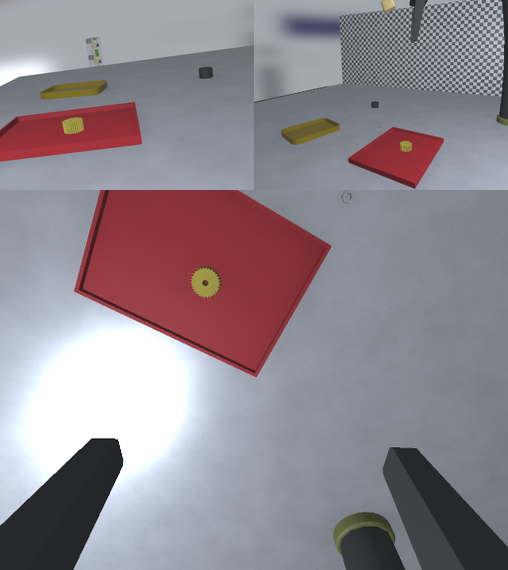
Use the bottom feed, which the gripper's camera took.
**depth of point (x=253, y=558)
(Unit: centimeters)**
I'd say 51.4 centimeters.

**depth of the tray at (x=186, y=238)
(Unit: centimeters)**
I'd say 30.6 centimeters.

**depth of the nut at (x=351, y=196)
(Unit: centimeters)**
I'd say 28.9 centimeters.

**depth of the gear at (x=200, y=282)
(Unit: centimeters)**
I'd say 30.9 centimeters.

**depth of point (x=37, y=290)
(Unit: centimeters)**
I'd say 33.1 centimeters.

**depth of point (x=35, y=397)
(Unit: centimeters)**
I'd say 38.7 centimeters.

